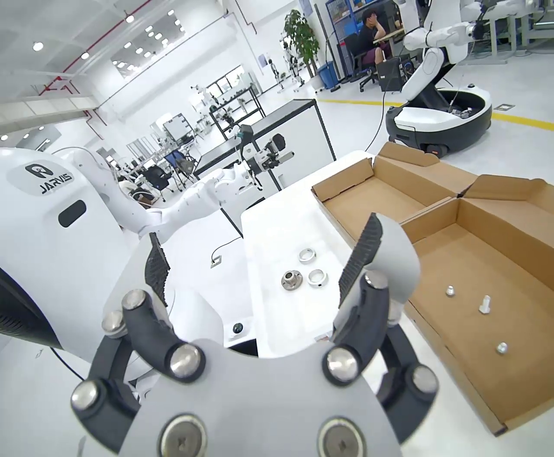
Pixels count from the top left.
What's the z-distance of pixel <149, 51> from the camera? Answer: 5326 mm
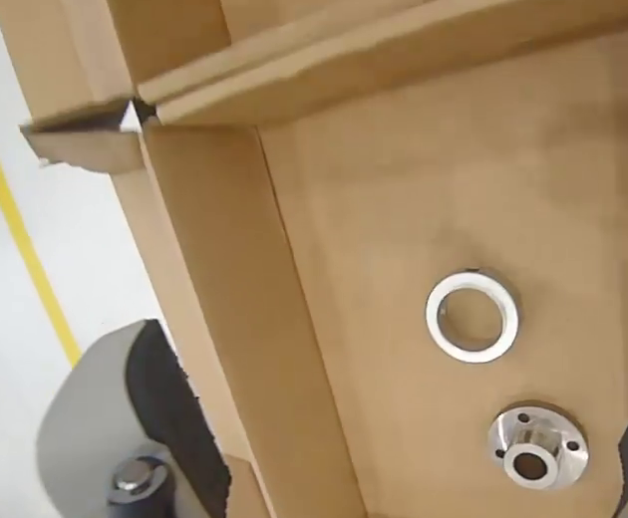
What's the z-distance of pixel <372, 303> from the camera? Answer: 282 mm
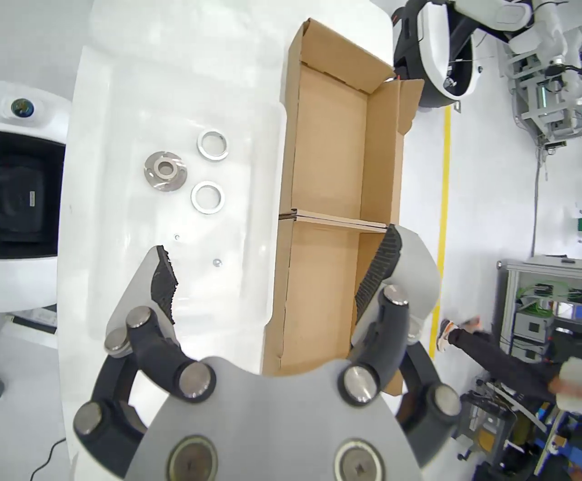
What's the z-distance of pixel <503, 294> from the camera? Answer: 2221 mm
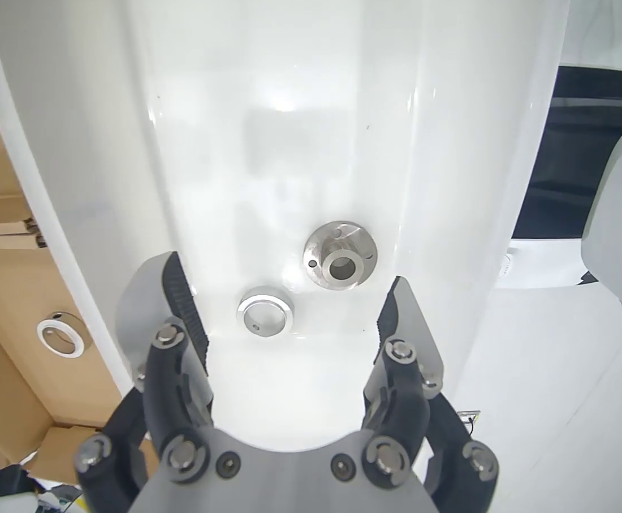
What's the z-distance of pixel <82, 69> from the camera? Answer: 156 mm
